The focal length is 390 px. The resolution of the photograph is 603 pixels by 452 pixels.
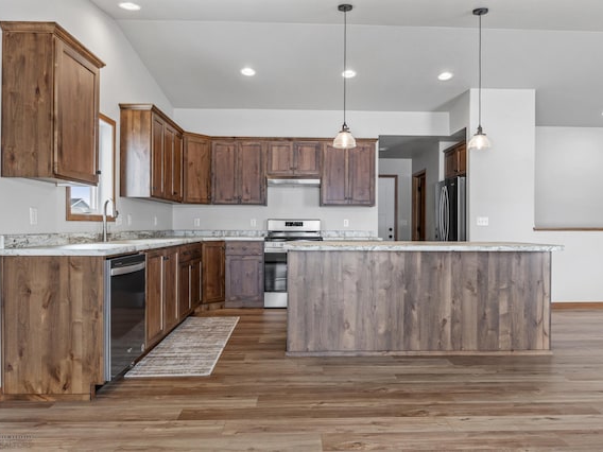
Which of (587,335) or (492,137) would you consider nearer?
(587,335)

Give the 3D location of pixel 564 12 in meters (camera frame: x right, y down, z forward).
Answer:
(2.57, -2.09, 3.76)

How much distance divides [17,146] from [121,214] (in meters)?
1.64

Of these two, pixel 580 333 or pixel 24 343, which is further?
pixel 580 333

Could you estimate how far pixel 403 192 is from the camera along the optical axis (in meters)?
8.12

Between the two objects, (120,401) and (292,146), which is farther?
(292,146)

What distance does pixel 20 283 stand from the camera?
246 cm

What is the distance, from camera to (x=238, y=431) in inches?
82.4

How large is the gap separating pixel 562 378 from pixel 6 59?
170 inches

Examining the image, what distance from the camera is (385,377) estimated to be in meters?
2.81

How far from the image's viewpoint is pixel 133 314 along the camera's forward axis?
290cm

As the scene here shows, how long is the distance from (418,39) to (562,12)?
136 centimetres

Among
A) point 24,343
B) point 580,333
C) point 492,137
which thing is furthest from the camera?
point 492,137

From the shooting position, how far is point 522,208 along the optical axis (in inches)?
201

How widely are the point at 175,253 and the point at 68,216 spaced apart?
3.53ft

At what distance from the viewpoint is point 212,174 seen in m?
5.64

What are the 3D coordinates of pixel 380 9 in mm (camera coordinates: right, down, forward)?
(771, -2108, 3784)

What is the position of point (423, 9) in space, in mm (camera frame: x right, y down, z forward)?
(1176, -2096, 3754)

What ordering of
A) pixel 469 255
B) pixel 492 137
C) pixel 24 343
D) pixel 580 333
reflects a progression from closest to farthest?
pixel 24 343
pixel 469 255
pixel 580 333
pixel 492 137

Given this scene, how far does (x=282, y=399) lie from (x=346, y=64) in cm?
390

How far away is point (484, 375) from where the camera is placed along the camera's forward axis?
9.33 ft

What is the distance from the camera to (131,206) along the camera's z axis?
433 cm

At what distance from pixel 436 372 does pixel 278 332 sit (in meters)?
1.69
